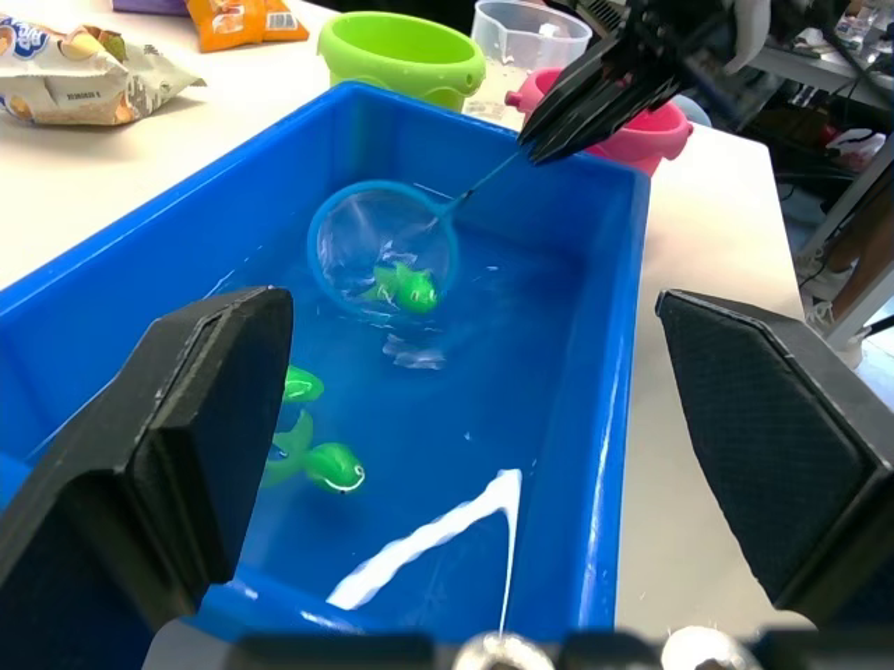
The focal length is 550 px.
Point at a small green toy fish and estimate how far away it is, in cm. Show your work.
Pixel: (405, 286)
Edges: (375, 278), (436, 296)
Size in the image = √((436 - 375)² + (296 - 278)²) = 64 px
True size ≈ 3.3 cm
Distance = focal length × true size / size in the image = 550 × 3.3 / 64 = 28.4 cm
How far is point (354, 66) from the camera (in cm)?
33.5
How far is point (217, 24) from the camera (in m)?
0.526
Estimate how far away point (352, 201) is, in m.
0.264
